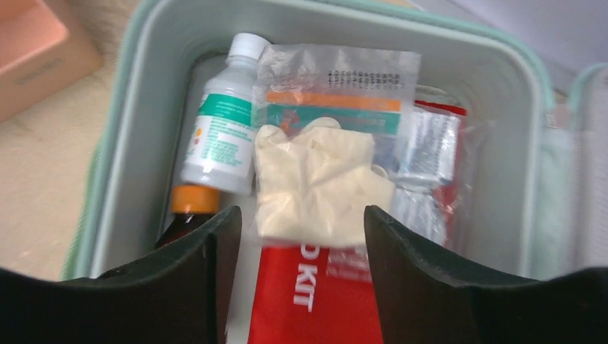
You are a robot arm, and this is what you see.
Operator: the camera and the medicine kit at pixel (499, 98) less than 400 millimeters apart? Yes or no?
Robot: yes
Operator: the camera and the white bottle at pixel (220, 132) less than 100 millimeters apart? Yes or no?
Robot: no
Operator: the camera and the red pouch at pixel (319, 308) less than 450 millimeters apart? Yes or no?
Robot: yes
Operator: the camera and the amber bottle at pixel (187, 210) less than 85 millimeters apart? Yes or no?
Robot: no
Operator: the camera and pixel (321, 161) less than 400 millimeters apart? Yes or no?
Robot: yes
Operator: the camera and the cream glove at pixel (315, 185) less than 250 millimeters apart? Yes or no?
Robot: yes
